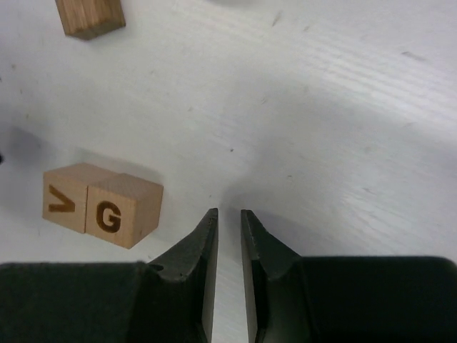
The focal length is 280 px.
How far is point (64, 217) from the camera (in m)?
0.154
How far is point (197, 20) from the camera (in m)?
0.140
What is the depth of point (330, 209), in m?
0.143
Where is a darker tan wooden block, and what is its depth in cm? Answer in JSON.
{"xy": [88, 19], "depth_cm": 14.0}
